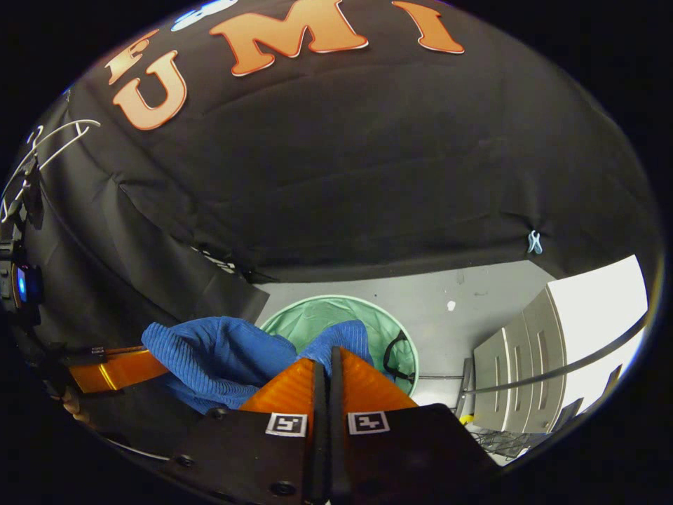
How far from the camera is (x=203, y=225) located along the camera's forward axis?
845 millimetres

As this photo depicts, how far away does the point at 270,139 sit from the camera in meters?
0.574

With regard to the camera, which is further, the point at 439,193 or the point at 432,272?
the point at 432,272

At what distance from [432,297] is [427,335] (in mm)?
233

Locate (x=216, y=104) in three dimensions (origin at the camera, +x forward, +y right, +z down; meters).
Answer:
(0.438, -0.332, -0.487)

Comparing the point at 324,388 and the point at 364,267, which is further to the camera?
the point at 364,267

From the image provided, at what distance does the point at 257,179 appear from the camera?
0.692 metres

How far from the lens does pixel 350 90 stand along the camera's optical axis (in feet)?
1.489

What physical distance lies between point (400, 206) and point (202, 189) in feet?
2.436

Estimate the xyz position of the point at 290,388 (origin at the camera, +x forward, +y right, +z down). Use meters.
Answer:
(0.093, -0.022, 0.078)

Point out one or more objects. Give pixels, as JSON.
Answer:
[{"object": "wire hanger", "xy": [80, 123]}]

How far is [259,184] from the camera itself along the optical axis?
0.712 meters

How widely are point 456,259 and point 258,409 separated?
1.180 m

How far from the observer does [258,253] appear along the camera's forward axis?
1027 mm

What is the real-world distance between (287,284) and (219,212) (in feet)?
2.174

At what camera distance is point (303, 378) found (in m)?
0.104

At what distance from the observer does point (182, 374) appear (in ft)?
0.353

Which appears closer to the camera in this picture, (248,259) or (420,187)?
(420,187)
